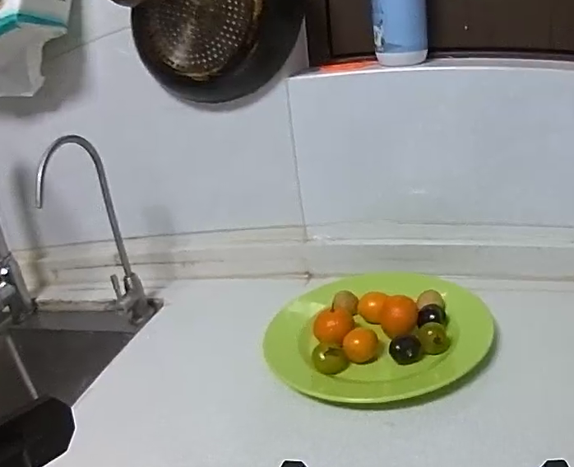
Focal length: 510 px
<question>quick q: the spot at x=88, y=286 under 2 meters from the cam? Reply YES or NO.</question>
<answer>YES</answer>
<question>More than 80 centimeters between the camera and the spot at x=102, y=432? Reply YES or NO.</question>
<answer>NO</answer>
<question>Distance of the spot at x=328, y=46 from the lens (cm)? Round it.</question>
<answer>61 centimeters</answer>
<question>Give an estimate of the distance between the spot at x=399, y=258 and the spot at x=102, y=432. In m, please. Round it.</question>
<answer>0.38 meters</answer>
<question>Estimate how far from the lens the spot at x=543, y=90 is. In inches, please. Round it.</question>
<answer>19 inches</answer>
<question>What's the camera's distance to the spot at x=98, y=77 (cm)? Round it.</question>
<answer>66 centimeters</answer>
